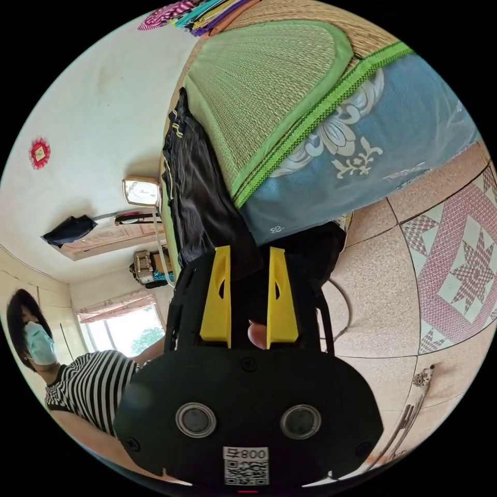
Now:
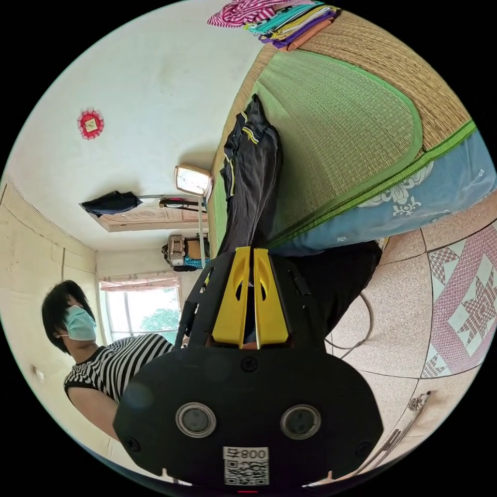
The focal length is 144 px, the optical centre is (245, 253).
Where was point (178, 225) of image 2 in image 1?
[139, 240]
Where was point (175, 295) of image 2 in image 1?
[154, 313]
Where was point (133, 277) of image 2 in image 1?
[108, 303]
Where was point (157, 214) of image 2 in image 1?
[116, 233]
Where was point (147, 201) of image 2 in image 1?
[102, 222]
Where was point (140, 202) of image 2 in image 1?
[95, 224]
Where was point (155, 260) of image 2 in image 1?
[125, 281]
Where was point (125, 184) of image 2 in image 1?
[77, 208]
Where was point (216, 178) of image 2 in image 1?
[162, 184]
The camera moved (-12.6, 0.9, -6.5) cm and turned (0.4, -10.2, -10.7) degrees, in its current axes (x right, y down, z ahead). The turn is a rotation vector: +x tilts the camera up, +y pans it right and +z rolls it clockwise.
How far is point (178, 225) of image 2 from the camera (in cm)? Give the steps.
Same point in image 1: (139, 240)
Lens distortion: too large to triangulate
Estimated depth ≈ 270.7 cm
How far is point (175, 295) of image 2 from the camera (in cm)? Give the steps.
Same point in image 1: (154, 313)
Lens distortion: too large to triangulate
Estimated depth ≈ 347.5 cm
